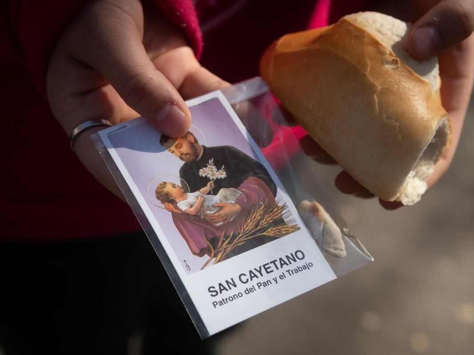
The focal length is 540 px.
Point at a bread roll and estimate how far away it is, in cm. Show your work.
Pixel: (363, 101)
Edge pixels: (299, 32), (431, 172)
Size in the image = √((431 − 299)² + (172 − 32)²) = 192 px
True size ≈ 9.0 cm
Distance from the camera = focal length × true size / size in the image = 540 × 9.0 / 192 = 25.3 cm
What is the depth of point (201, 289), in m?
0.23
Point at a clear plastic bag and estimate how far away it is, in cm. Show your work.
Pixel: (261, 263)
Edge pixels: (141, 117), (310, 288)
Size in the image = √((310 − 141)² + (288 − 117)²) = 240 px
True size ≈ 10.7 cm
Distance from the camera = focal length × true size / size in the image = 540 × 10.7 / 240 = 24.1 cm
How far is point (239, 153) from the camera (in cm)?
26.1
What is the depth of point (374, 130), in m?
0.25
